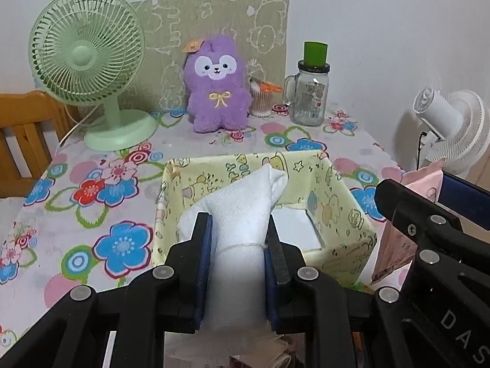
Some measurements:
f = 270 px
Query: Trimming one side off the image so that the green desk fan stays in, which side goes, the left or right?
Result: Right.
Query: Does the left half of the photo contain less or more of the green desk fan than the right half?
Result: More.
